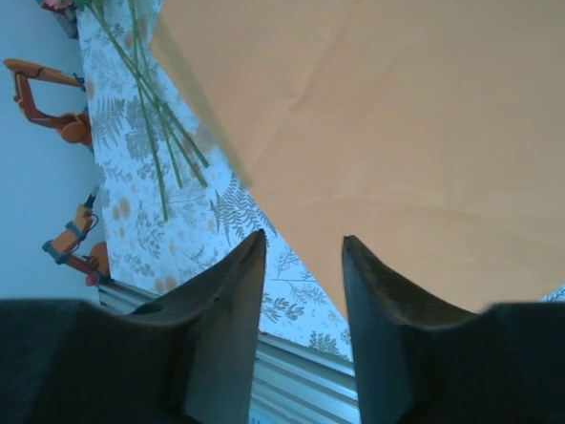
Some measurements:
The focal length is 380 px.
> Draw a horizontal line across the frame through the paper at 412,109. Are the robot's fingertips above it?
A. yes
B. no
B
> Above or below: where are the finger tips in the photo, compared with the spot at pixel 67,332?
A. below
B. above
B
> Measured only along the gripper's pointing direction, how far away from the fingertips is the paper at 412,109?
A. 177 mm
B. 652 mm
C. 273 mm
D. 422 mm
A
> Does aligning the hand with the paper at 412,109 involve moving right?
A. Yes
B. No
A
